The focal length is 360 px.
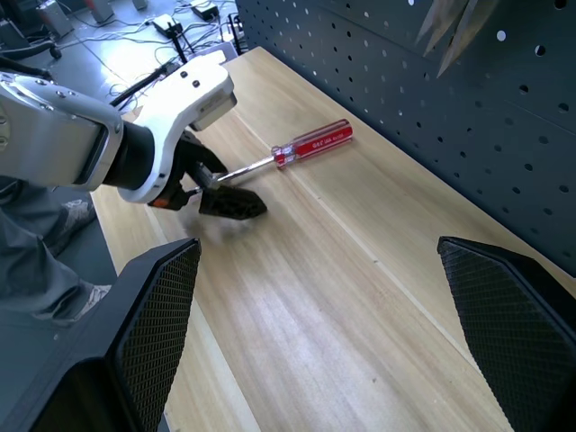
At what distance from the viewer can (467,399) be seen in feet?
0.708

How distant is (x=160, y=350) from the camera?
72mm

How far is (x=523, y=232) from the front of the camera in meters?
0.266

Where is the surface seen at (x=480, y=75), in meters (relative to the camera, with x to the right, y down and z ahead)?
(0.127, -0.091, 0.225)

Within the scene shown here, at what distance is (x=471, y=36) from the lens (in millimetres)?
188

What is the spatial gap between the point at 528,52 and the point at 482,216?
13.2cm

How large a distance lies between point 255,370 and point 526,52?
258mm

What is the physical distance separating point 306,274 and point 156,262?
8.54 inches

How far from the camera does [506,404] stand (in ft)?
0.243

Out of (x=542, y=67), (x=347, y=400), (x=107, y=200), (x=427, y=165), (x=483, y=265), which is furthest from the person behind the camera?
(x=107, y=200)

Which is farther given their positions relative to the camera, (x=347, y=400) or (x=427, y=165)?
(x=427, y=165)

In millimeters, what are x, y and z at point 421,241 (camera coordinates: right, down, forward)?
(111, 20, 284)

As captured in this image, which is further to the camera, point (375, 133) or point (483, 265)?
point (375, 133)

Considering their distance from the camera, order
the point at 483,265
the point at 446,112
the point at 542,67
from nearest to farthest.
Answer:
the point at 483,265
the point at 542,67
the point at 446,112

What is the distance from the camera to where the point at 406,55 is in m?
0.274

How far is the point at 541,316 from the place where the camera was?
0.064 metres

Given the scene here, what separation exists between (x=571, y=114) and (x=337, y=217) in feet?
0.570

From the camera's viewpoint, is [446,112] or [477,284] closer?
[477,284]

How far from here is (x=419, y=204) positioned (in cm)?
30.4

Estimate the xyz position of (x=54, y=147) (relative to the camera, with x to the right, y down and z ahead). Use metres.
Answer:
(-0.134, -0.041, 0.207)

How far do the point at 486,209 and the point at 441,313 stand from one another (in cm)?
10.1

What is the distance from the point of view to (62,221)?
46.29 inches

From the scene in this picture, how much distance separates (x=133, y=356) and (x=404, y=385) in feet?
0.699
